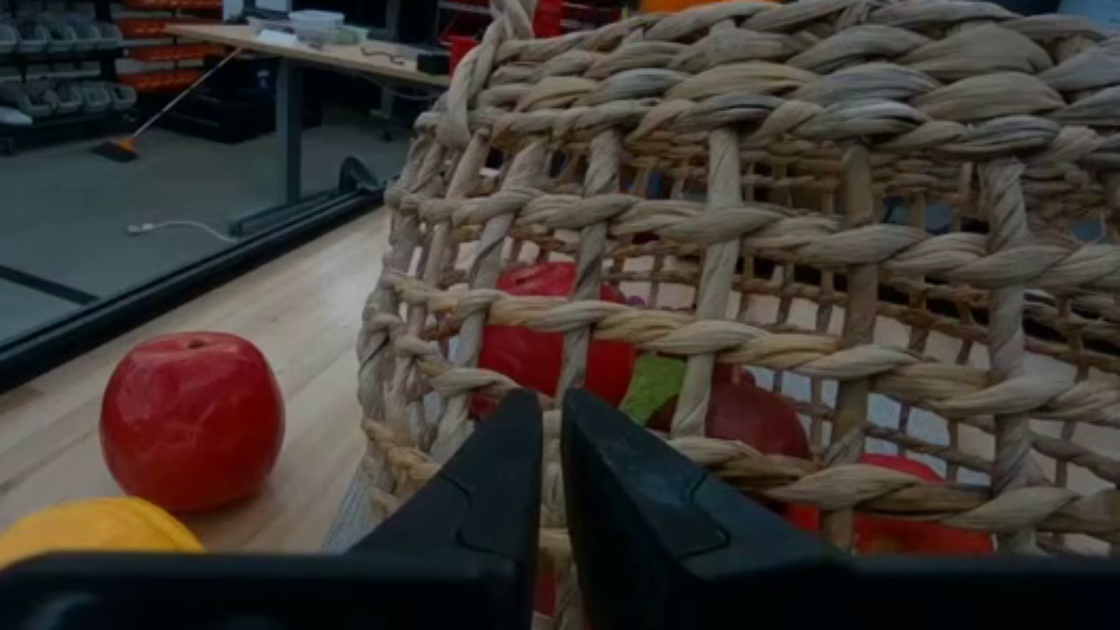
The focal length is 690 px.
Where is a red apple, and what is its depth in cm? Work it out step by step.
Location: (190, 418)
Opposite edges: (101, 422), (282, 422)
Span in the image = 282 − 101 = 181 px
True span ≈ 7.8 cm
Depth = focal length × true span / span in the image = 690 × 7.8 / 181 = 29.7 cm
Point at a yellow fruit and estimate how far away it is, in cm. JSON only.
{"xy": [120, 522], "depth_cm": 21.0}
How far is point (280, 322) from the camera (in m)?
0.51
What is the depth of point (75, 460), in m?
0.35
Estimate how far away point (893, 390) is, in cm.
11.1
